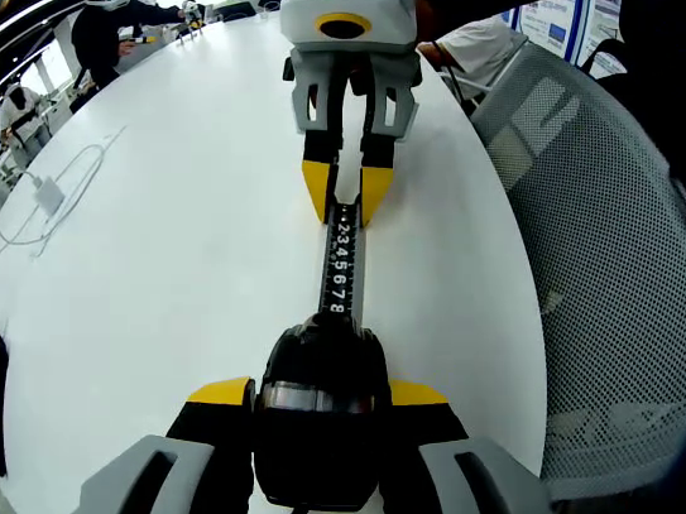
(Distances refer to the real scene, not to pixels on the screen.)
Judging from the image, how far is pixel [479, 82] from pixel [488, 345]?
106.4 cm
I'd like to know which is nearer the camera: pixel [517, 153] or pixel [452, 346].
pixel [452, 346]
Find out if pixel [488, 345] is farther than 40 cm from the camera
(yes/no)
no
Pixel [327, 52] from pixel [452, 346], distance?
21.9 cm
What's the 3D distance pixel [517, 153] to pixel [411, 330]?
25.0 cm
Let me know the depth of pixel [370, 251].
20.3 cm
